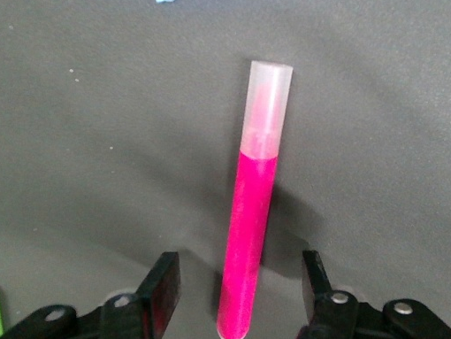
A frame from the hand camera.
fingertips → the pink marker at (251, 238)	32 millimetres.
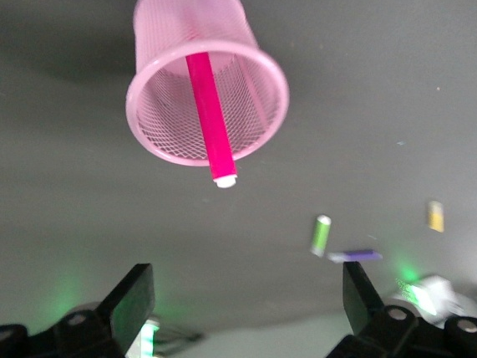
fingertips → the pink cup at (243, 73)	146 millimetres.
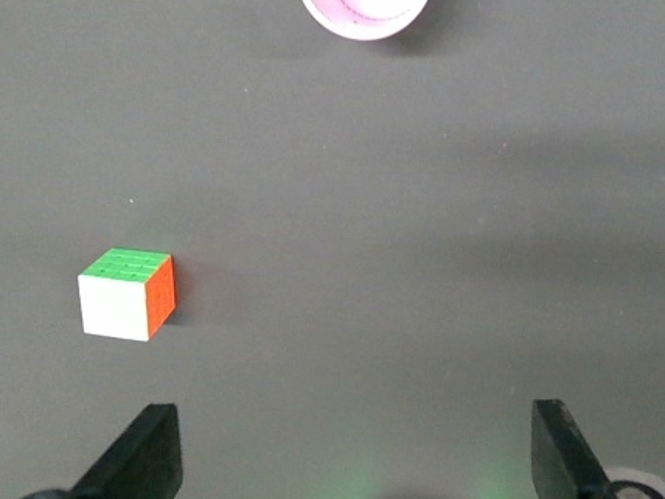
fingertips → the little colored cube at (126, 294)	439 millimetres.
